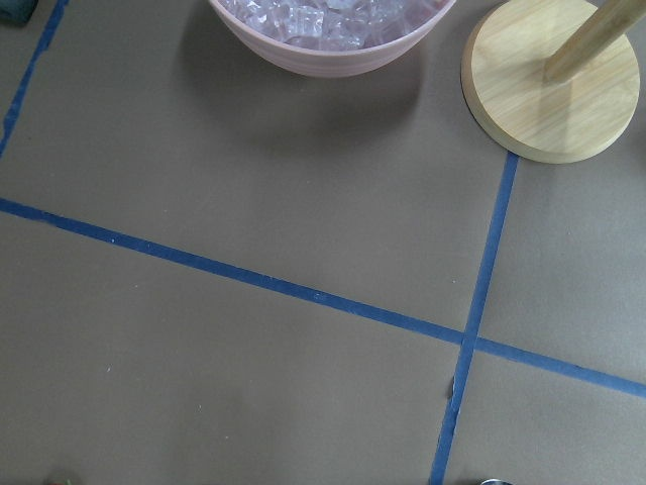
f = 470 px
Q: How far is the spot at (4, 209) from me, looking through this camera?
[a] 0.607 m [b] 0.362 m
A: [b] 0.362 m
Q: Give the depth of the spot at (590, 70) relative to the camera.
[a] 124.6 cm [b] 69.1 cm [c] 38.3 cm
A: [c] 38.3 cm
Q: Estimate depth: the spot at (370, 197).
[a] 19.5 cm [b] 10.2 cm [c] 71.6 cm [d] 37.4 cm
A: [d] 37.4 cm
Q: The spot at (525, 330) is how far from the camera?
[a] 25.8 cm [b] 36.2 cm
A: [b] 36.2 cm
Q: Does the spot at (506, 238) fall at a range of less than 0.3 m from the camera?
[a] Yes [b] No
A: [b] No
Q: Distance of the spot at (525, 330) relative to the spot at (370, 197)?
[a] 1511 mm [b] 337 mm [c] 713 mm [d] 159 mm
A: [d] 159 mm
